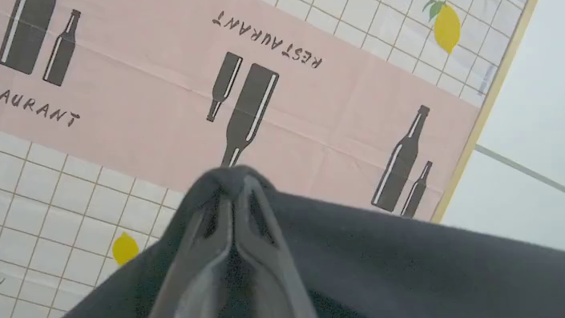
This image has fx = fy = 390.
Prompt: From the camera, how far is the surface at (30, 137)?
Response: about 51.3 cm

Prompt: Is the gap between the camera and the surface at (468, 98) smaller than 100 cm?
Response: yes

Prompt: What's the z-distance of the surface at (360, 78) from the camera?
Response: about 64.7 cm

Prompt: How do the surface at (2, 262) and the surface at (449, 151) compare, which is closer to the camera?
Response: the surface at (2, 262)

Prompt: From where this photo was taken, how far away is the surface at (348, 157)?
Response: about 65.8 cm

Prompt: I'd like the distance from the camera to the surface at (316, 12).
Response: about 60.8 cm

